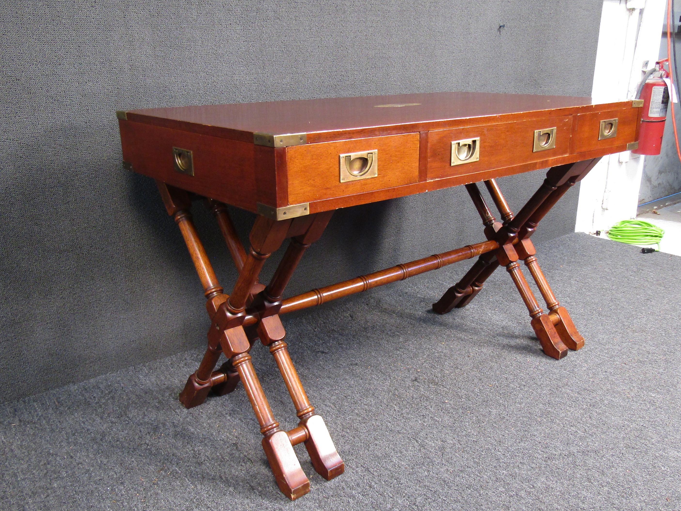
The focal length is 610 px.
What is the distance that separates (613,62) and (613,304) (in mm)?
1404

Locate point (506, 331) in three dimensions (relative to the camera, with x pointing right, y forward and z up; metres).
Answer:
(0.56, 2.03, -0.26)

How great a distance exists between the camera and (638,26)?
3.02 m

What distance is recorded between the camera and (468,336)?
2.00 meters

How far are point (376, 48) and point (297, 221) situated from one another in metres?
1.15

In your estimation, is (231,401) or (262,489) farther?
(231,401)

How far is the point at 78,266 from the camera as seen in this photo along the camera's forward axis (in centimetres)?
168

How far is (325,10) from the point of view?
1.94 metres

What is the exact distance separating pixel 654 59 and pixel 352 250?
2.10m

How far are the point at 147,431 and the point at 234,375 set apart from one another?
25 cm

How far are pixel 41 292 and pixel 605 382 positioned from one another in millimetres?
1579

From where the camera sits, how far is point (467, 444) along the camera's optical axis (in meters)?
1.45

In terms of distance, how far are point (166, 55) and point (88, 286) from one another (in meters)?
0.67

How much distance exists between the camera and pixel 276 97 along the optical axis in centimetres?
191

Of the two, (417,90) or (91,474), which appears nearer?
(91,474)

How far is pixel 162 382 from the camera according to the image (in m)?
1.74

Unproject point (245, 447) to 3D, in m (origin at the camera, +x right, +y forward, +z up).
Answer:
(-0.23, 1.45, -0.46)

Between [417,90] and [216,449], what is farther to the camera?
[417,90]

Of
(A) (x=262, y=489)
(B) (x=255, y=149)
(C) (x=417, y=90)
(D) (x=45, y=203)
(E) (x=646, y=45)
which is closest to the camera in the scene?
(B) (x=255, y=149)

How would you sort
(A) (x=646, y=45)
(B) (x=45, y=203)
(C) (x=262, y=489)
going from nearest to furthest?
1. (C) (x=262, y=489)
2. (B) (x=45, y=203)
3. (A) (x=646, y=45)

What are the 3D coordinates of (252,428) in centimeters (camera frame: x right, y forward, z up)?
(-22, 152, -43)

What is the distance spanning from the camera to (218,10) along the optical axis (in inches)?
68.2

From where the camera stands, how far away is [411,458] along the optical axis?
1.40 m
